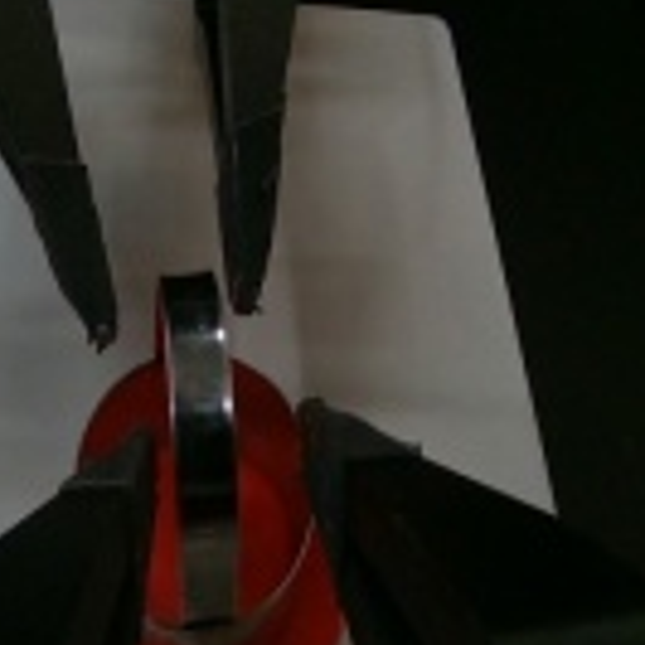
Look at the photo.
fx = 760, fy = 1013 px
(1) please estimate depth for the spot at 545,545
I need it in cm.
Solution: roughly 9.1 cm
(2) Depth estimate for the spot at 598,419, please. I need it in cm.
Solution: roughly 24.5 cm
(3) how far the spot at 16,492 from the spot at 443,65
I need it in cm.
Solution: roughly 22.0 cm
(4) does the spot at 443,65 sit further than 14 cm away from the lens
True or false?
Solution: true
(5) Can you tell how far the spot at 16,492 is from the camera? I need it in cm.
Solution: roughly 19.9 cm
